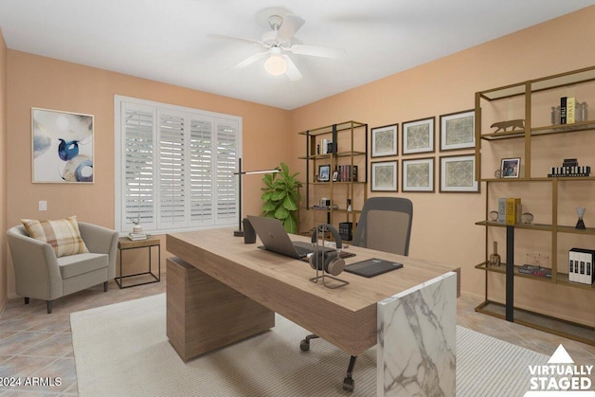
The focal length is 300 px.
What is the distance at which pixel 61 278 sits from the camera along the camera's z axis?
3077 millimetres

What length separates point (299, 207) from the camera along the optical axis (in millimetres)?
5766

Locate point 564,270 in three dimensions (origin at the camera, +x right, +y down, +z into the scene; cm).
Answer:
(246, 67, 278)

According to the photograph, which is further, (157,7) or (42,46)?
(42,46)

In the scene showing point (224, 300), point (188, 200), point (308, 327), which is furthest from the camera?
point (188, 200)

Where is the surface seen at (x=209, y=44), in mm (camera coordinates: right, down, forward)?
(-965, -1697, 3293)

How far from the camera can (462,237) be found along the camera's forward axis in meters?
3.51

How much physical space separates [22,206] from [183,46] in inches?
104

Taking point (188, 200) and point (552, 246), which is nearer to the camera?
point (552, 246)

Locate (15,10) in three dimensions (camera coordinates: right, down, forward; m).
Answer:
(-2.56, -1.70, 2.72)

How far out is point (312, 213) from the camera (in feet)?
18.3

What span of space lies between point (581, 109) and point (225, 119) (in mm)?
4493

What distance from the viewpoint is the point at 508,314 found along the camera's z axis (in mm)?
2854

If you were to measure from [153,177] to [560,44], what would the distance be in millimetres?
4966

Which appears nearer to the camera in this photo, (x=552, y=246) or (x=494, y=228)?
(x=552, y=246)

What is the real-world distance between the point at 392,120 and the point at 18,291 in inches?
191

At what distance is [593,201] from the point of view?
2.62 metres

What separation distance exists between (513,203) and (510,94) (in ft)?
3.74

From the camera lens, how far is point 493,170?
10.7ft

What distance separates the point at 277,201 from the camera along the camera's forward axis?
540 centimetres

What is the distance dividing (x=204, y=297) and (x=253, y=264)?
0.97 m

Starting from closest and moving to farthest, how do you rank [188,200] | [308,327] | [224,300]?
[308,327], [224,300], [188,200]

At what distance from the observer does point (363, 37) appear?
314 centimetres
